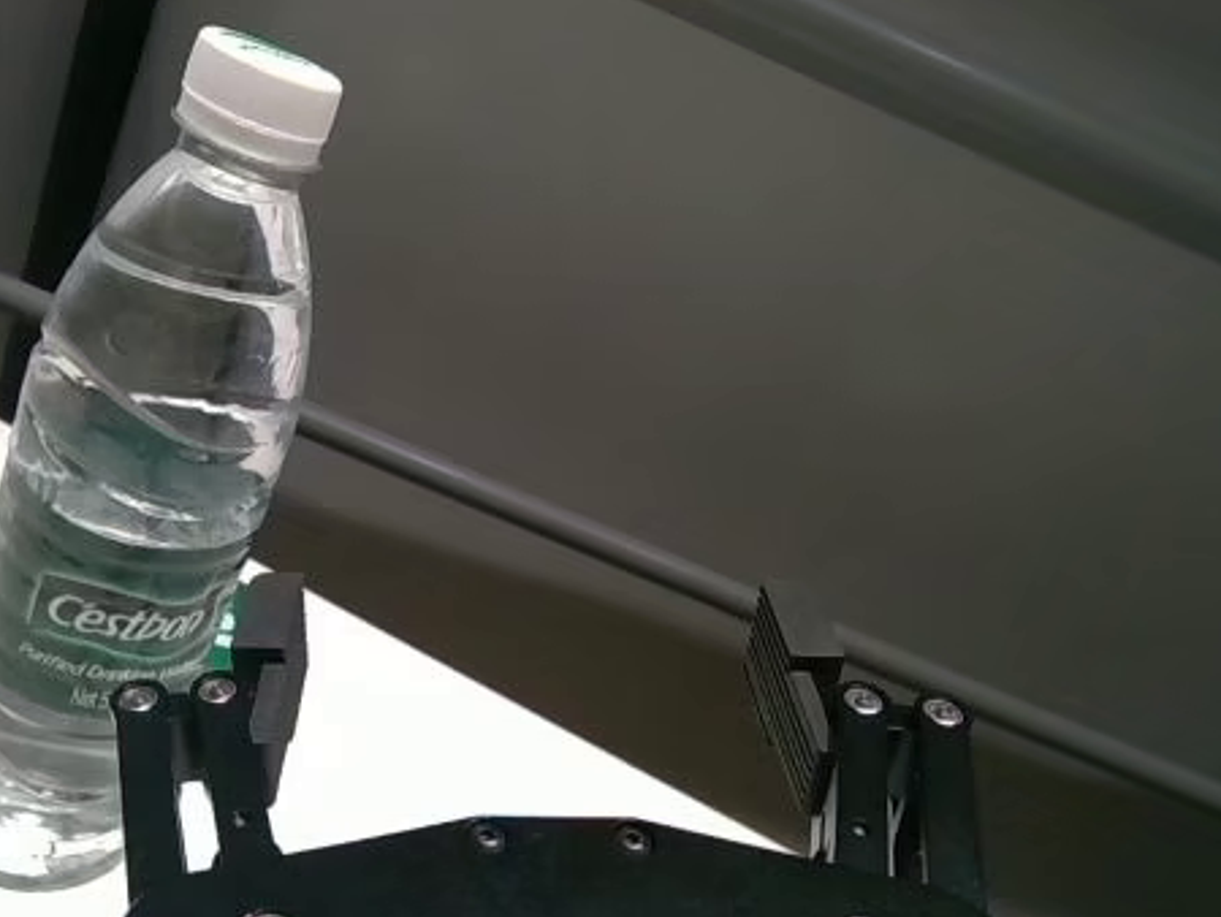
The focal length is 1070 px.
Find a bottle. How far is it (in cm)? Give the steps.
Pixel: (139, 549)
Edges: (10, 423), (268, 509)
Size in pixels = sqrt((268 - 10)^2 + (509 - 423)^2) = 272 px
True size: about 5.9 cm
Depth = focal length * true size / size in pixels = 1070 * 5.9 / 272 = 23.2 cm
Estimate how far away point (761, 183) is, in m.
0.786
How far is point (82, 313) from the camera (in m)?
0.219
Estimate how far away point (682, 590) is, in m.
0.724
